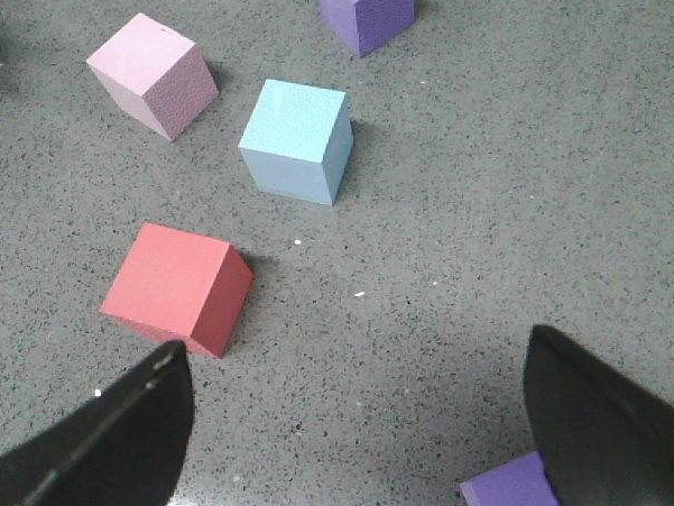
Please tell me if, in the camera image, the end effector must shift up or down to be aimed at the purple cube at (x=365, y=1). Tell me briefly. Up, as the camera sees it.
How far forward, along the gripper's axis, is the purple cube at (x=365, y=1) from the tips of the jaws? Give it in mm. Tell me briefly. 365 mm.
